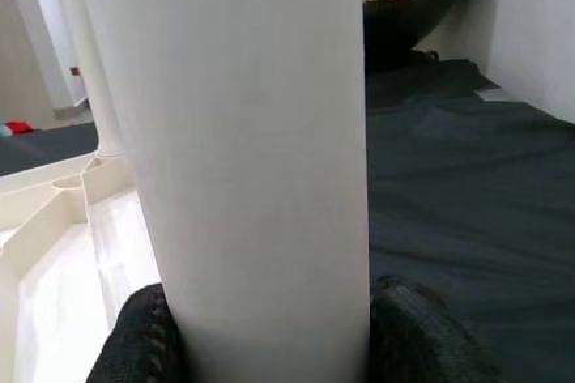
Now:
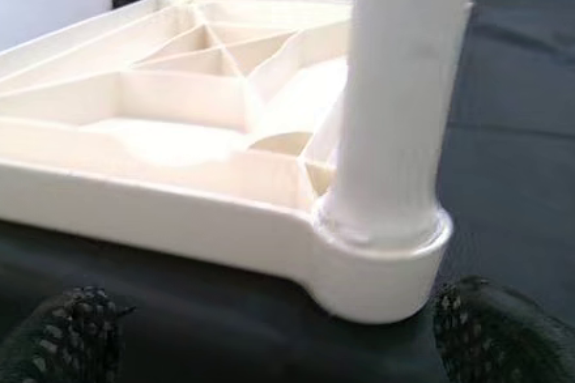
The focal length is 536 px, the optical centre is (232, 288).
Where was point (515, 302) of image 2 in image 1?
on the gripper
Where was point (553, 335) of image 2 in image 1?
on the gripper
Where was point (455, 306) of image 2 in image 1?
on the gripper
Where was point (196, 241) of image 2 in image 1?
out of view
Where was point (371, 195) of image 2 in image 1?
out of view
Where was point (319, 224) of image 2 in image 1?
out of view
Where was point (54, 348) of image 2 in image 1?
on the gripper
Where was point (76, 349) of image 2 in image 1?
on the gripper
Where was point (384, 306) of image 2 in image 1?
out of view
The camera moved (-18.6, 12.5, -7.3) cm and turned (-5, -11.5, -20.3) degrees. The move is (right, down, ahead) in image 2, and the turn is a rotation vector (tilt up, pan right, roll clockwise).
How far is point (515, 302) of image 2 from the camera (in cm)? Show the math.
In image 1: it moves with the camera, so can't triangulate
Estimated depth: about 8.0 cm
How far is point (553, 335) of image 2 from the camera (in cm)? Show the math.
In image 1: it moves with the camera, so can't triangulate
Estimated depth: about 7.1 cm
